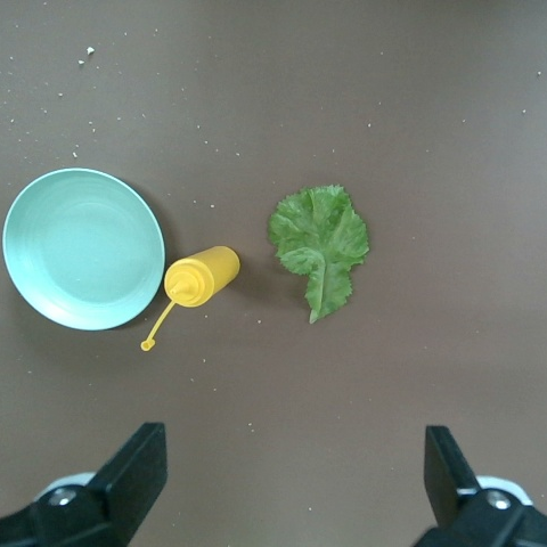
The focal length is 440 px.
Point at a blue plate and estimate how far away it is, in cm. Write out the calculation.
Position in the image: (81, 239)
Edges: (24, 189), (142, 308)
Span in the image = √((142 − 24)² + (308 − 189)²) = 168 px
True span ≈ 19.6 cm
Depth = focal length × true span ÷ span in the image = 440 × 19.6 ÷ 168 = 51.3 cm
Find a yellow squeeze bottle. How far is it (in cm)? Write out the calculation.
Position in the image: (201, 274)
Edges: (165, 273), (193, 306)
Span in the image = √((193 − 165)² + (306 − 273)²) = 43 px
True span ≈ 4.0 cm
Depth = focal length × true span ÷ span in the image = 440 × 4.0 ÷ 43 = 40.9 cm
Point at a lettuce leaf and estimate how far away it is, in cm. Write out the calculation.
Position in the image: (317, 230)
Edges: (296, 193), (349, 295)
Span in the image = √((349 − 296)² + (295 − 193)²) = 115 px
True span ≈ 14.4 cm
Depth = focal length × true span ÷ span in the image = 440 × 14.4 ÷ 115 = 55.1 cm
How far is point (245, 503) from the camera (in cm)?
61.9
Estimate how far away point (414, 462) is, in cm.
60.6
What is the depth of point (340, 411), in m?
0.594
